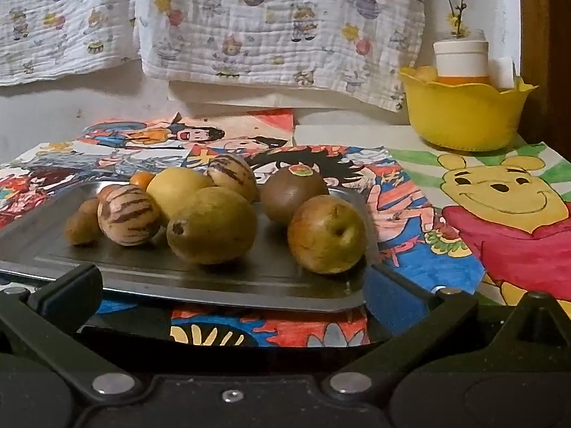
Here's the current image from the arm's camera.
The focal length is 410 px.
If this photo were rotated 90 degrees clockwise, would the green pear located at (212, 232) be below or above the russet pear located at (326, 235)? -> Above.
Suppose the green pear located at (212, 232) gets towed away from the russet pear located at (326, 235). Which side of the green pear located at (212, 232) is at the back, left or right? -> Right.
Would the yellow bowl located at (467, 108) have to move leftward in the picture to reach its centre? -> Yes.
